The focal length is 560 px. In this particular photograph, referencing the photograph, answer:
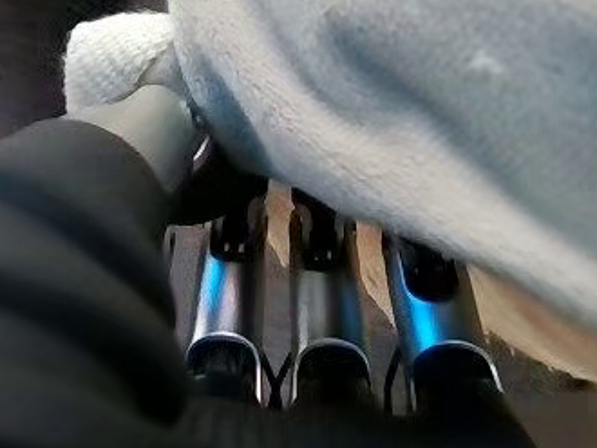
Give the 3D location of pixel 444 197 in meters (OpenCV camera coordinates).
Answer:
(0.021, -0.004, 0.085)

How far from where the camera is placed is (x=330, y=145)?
85 millimetres

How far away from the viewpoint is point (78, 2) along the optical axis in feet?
2.19

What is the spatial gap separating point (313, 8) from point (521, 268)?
4.8 cm

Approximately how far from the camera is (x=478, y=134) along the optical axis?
8.3 cm

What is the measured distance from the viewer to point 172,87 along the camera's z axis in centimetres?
9.4

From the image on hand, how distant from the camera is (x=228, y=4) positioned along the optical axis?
8.5 centimetres

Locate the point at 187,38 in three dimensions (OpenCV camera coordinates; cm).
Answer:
(-1.9, -3.1, 8.8)

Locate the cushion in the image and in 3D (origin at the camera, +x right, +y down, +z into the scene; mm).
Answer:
[590,0], at (38, -29, 74)

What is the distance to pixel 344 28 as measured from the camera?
0.08 m

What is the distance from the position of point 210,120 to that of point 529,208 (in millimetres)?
51

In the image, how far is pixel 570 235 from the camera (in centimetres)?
8.6

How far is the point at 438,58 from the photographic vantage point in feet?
0.26
